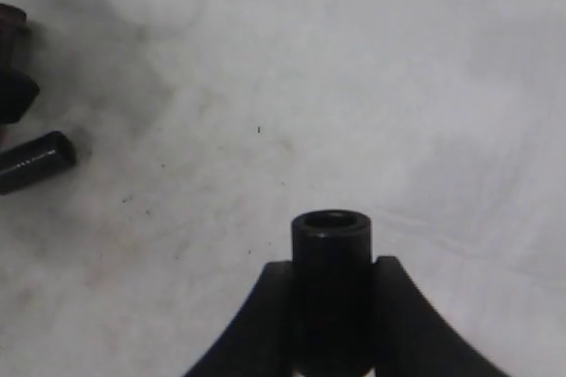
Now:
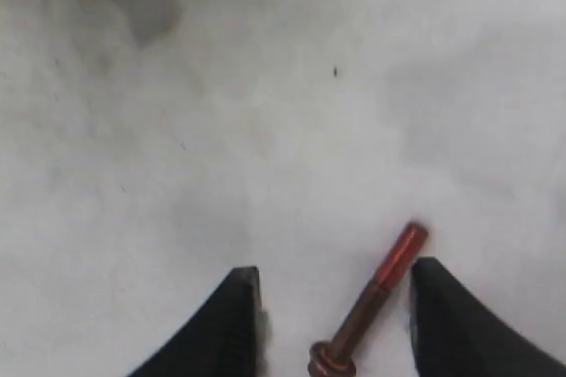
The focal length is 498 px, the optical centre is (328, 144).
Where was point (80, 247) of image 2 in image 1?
out of view
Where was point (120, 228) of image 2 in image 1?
out of view
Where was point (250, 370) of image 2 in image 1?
on the gripper
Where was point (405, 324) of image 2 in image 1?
on the gripper
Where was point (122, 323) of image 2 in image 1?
out of view
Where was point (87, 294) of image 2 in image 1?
out of view
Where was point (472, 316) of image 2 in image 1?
on the gripper
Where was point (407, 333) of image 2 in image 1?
on the gripper
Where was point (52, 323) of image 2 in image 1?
out of view
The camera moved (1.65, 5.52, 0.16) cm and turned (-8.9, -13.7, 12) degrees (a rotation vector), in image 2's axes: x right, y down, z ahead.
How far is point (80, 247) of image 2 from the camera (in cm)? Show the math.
Same point in image 1: out of view, so can't triangulate
Depth ≈ 24.0 cm
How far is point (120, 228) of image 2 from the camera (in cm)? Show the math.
Same point in image 1: out of view, so can't triangulate
Depth ≈ 23.5 cm
